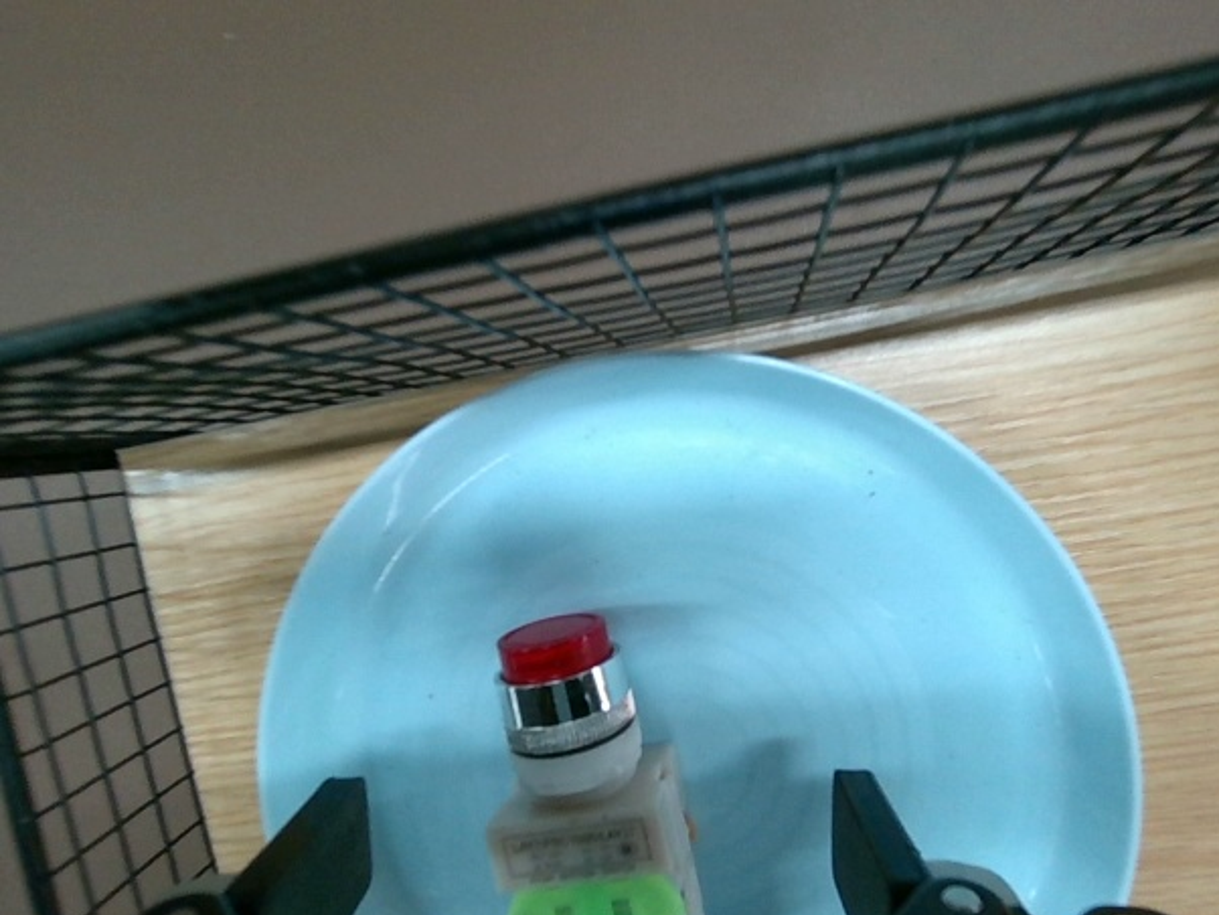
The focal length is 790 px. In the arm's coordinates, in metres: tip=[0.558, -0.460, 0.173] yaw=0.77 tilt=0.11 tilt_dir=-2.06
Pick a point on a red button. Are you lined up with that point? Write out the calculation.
Red button: at (578, 780)
Spot straight below the gripper: (605, 791)
Error right in the image ≈ -0.004 m
Error up in the image ≈ 0.006 m
Image right, in the arm's axes = (cos(yaw), sin(yaw)) = (cos(0.77), sin(0.77)) = (0.718, 0.696)
Image up, in the arm's axes = (-sin(yaw), cos(yaw)) = (-0.696, 0.718)
Move = error right * image right + error up * image up = -0.004 * (0.718, 0.696) + 0.006 * (-0.696, 0.718) = (-0.007, 0.002) m
Target = tip + move = (0.558, -0.460) + (-0.007, 0.002) = (0.551, -0.458) m
Length of the move = sqrt((-0.007)^2 + 0.002^2) = 0.007 m
Lined up (within 0.02 m)? 0.007 < 0.02, so yes
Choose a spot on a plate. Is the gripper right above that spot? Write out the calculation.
Plate: at (871, 608)
Spot straight below the gripper: (605, 791)
Error right in the image ≈ 0.057 m
Error up in the image ≈ 0.035 m
Image right, in the arm's axes = (cos(yaw), sin(yaw)) = (cos(0.77), sin(0.77)) = (0.718, 0.696)
Image up, in the arm's axes = (-sin(yaw), cos(yaw)) = (-0.696, 0.718)
Move = error right * image right + error up * image up = 0.057 * (0.718, 0.696) + 0.035 * (-0.696, 0.718) = (0.017, 0.065) m
Target = tip + move = (0.558, -0.460) + (0.017, 0.065) = (0.575, -0.395) m
Length of the move = sqrt(0.017^2 + 0.065^2) = 0.067 m
Lined up (within 0.02 m)? 0.067 >= 0.02, so no
